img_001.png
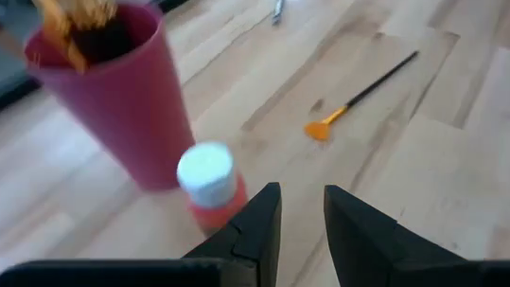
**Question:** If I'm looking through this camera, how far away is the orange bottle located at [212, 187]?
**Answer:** Looks like 0.146 m.

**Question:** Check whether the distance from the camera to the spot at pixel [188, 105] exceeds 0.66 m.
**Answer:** No.

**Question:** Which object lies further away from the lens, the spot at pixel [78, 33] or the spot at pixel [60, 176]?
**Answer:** Looks like the spot at pixel [60, 176].

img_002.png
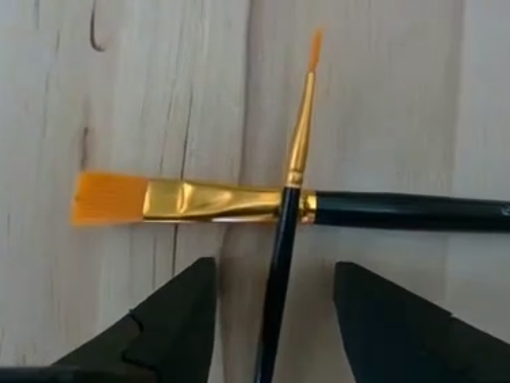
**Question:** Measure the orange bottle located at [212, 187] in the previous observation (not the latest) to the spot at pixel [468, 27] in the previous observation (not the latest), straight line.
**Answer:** 0.402 m

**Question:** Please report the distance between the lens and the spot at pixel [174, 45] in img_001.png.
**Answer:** 0.393 m.

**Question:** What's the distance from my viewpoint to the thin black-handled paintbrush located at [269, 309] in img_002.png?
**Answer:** 0.106 m.

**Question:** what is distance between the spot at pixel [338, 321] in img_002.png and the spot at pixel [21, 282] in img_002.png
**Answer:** Around 0.078 m, point to point.

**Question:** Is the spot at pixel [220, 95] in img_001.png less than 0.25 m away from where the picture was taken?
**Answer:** No.

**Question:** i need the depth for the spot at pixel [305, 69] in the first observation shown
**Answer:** I'd say 0.342 m.

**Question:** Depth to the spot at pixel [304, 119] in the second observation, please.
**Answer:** The depth is 0.110 m.

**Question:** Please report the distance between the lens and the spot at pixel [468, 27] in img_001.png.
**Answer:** Close to 0.367 m.

